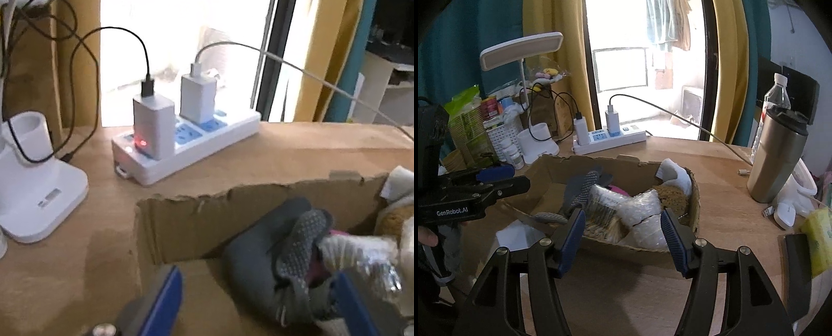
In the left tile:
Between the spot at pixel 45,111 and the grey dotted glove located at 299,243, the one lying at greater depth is the spot at pixel 45,111.
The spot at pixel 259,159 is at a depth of 37 cm.
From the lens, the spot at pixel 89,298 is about 21 cm away.
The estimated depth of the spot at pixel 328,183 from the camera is 23 cm.
